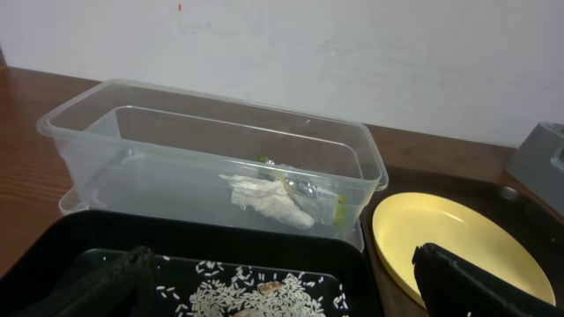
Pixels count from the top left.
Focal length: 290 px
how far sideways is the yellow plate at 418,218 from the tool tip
Right 17.3 centimeters
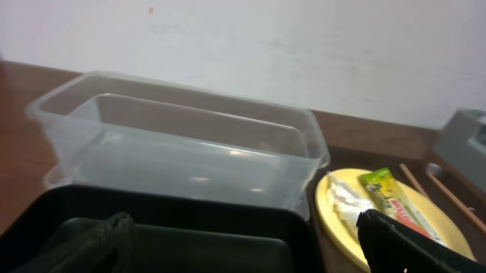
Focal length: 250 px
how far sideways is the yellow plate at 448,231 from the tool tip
Right 26.2 centimeters
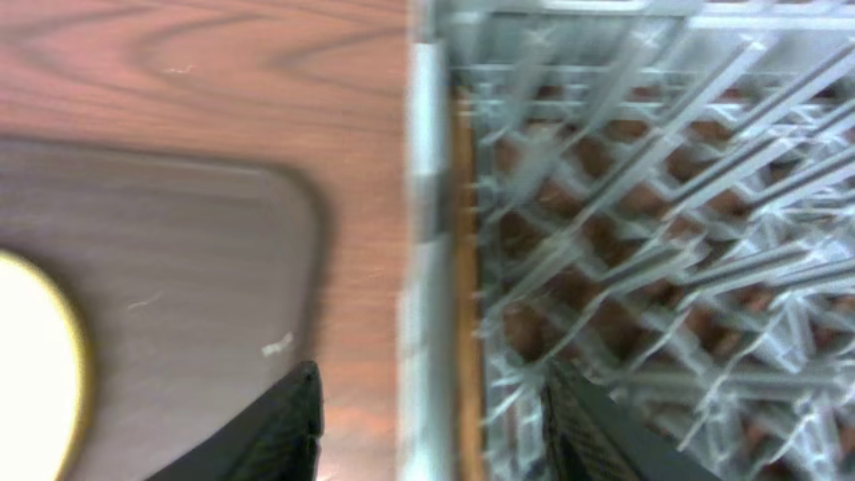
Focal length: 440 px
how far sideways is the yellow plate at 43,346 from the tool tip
Left 21.1 centimeters
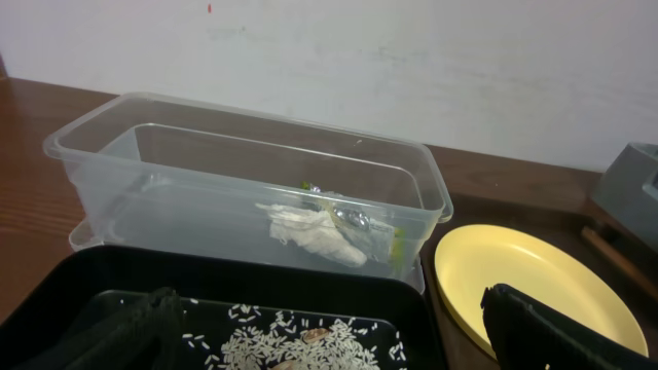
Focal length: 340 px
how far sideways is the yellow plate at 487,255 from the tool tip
Right 17.3 centimeters
